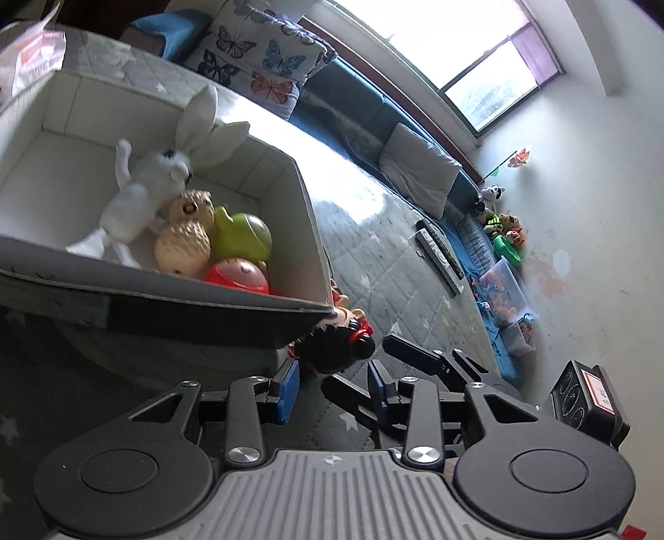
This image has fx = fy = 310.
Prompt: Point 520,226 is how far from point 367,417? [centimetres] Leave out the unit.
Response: 243.7

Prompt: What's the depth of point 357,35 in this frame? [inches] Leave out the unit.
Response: 67.9

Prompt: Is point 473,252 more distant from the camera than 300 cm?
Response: no

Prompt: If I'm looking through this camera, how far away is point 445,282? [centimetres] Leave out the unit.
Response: 60.3

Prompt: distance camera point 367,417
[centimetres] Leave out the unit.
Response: 17.3

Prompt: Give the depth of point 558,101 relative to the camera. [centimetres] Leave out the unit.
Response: 188.0

